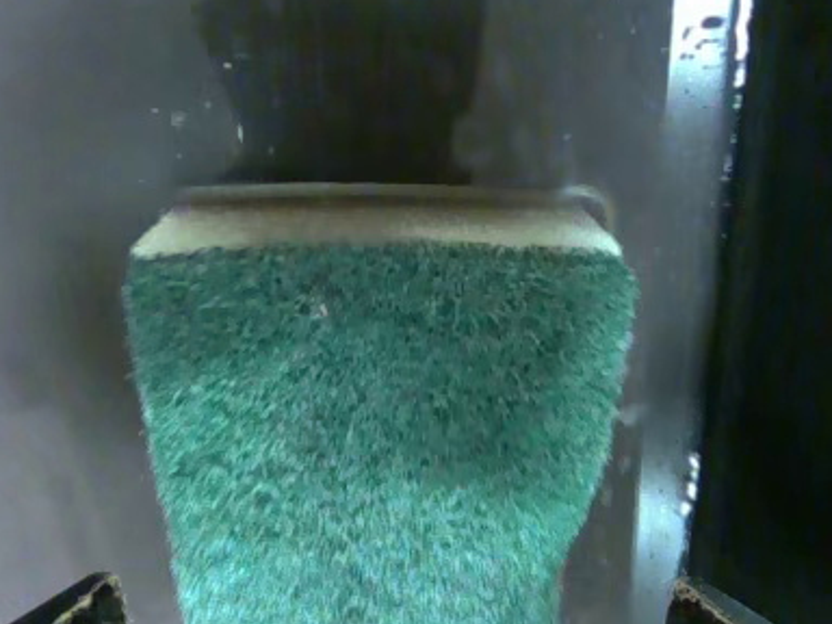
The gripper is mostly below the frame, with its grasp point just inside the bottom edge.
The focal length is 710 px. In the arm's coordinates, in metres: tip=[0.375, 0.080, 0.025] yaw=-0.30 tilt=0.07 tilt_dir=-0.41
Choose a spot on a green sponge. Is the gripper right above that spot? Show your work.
Green sponge: at (382, 334)
Spot straight below the gripper: (390, 615)
Gap right in the picture: about -0.001 m
Gap up in the picture: about 0.041 m
Picture right, in the arm's axes = (cos(yaw), sin(yaw)) = (cos(-0.30), sin(-0.30)) = (0.955, -0.296)
Picture up, in the arm's axes = (-sin(yaw), cos(yaw)) = (0.296, 0.955)
Move = gap right * picture right + gap up * picture up = -0.001 * (0.955, -0.296) + 0.041 * (0.296, 0.955) = (0.011, 0.039) m
Target = tip + move = (0.375, 0.080) + (0.011, 0.039) = (0.386, 0.119) m
Distance to move = sqrt(0.011^2 + 0.039^2) = 0.041 m
Lined up (within 0.02 m)? 0.041 >= 0.02, so no
